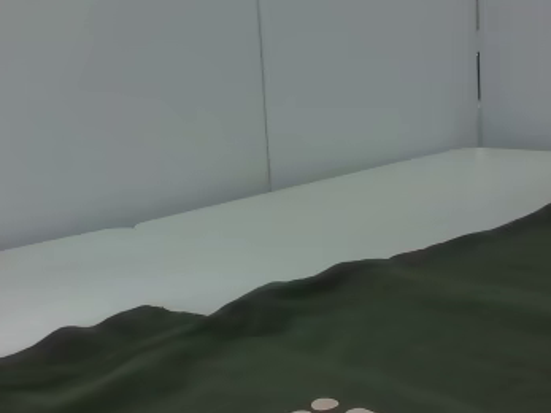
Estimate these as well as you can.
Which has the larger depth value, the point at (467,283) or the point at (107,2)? the point at (107,2)
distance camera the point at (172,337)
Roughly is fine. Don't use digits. fifty-nine centimetres
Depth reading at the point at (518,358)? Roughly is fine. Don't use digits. fifty-five centimetres
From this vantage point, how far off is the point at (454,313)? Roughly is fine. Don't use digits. sixty-three centimetres
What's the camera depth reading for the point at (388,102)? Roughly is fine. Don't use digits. one hundred thirty centimetres
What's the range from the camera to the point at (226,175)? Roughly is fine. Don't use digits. one hundred fourteen centimetres
